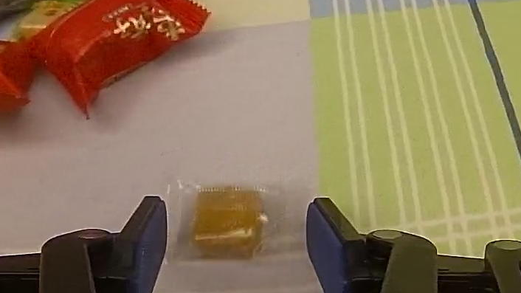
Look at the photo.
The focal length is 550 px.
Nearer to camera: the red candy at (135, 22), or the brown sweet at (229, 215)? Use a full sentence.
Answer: Weighing the red candy at (135, 22) against the brown sweet at (229, 215) for camera distance, the nearer is the brown sweet.
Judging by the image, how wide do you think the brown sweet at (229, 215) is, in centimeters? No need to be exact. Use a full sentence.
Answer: The real-world width of the brown sweet at (229, 215) is close to 2 cm.
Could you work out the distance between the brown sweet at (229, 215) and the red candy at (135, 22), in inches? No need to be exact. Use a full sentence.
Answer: As the crow flies, the brown sweet at (229, 215) to the red candy at (135, 22) is 3 in.
